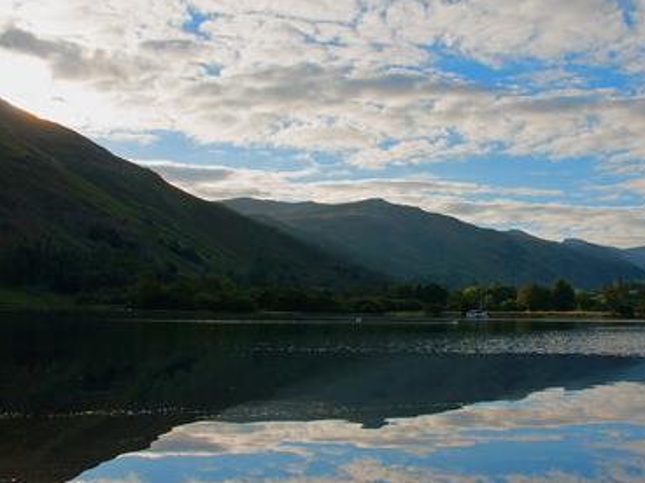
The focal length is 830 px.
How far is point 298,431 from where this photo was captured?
106 feet

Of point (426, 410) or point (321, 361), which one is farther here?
point (321, 361)

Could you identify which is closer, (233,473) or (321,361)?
(233,473)

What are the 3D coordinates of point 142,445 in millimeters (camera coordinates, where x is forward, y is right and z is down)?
(30100, -6265, 7167)

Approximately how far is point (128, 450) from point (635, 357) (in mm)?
48056

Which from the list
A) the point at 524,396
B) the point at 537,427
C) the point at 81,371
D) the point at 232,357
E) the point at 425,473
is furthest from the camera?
the point at 232,357

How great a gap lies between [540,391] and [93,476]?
82.2ft

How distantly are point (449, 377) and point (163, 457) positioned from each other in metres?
25.6

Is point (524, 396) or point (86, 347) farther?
point (86, 347)

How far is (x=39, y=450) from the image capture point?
97.1ft

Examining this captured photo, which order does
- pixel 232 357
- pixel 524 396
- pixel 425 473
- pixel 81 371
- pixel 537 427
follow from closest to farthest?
pixel 425 473, pixel 537 427, pixel 524 396, pixel 81 371, pixel 232 357

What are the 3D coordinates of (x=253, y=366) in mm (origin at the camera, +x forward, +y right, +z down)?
(54775, -4436, 8130)

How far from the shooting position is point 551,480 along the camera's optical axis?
2543 centimetres

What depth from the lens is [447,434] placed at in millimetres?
31777

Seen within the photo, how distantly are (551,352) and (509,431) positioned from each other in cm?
3890

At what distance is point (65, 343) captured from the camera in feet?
229

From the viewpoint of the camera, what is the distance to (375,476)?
25.9m

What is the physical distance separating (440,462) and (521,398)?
14.8 m

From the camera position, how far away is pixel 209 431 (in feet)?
107

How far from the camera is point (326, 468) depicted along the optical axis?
26942mm

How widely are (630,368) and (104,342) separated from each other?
4340cm

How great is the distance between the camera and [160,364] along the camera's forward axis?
181ft

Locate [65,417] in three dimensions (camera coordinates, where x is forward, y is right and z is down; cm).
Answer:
(3567, -1055, 726)
